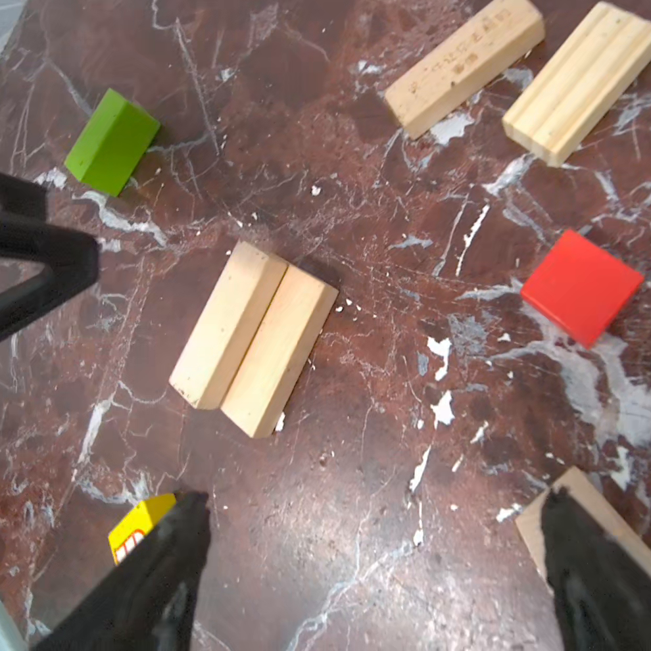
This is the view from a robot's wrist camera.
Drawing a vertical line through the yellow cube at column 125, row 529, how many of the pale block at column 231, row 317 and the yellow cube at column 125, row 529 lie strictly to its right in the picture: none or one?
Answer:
one
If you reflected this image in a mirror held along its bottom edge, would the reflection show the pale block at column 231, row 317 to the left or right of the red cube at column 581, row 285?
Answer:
left
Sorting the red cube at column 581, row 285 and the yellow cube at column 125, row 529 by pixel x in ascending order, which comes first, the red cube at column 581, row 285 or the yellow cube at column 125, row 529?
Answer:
the yellow cube
